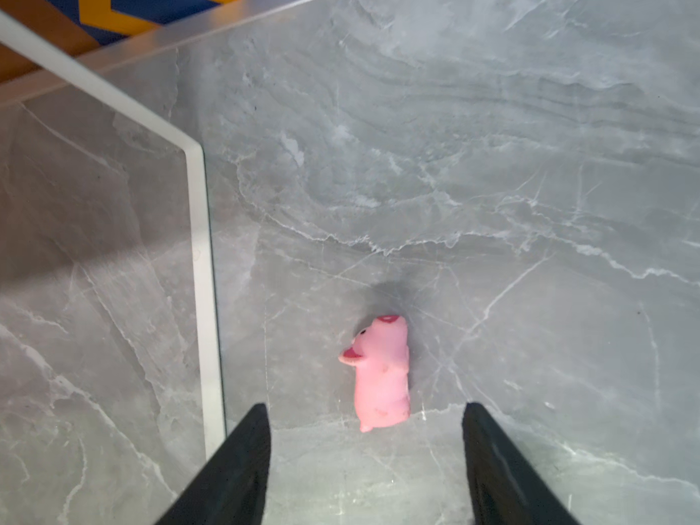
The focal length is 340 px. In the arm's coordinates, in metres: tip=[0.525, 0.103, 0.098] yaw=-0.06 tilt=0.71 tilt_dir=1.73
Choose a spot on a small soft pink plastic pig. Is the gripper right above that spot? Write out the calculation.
Small soft pink plastic pig: at (376, 355)
Spot straight below the gripper: (386, 379)
Gap right in the picture ≈ -0.004 m
Gap up in the picture ≈ 0.010 m
Picture right, in the arm's axes = (cos(yaw), sin(yaw)) = (cos(-0.06), sin(-0.06)) = (0.998, -0.060)
Picture up, in the arm's axes = (-sin(yaw), cos(yaw)) = (0.060, 0.998)
Move = gap right · picture right + gap up · picture up = -0.004 · (0.998, -0.060) + 0.010 · (0.060, 0.998) = (-0.003, 0.010) m
Target = tip + move = (0.525, 0.103) + (-0.003, 0.010) = (0.522, 0.113) m
Length of the move = √((-0.003)² + 0.010²) = 0.010 m
Lined up (within 0.02 m)? 0.010 < 0.02, so yes
